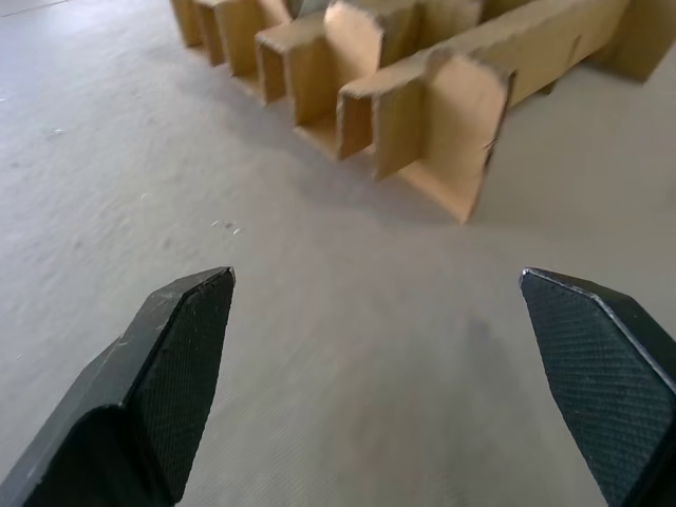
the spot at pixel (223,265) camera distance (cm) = 12.9
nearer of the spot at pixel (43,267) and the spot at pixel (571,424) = spot at pixel (571,424)
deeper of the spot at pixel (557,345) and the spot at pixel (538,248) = spot at pixel (538,248)
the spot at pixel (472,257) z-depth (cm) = 13.1
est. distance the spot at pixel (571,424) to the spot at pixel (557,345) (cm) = 1.6
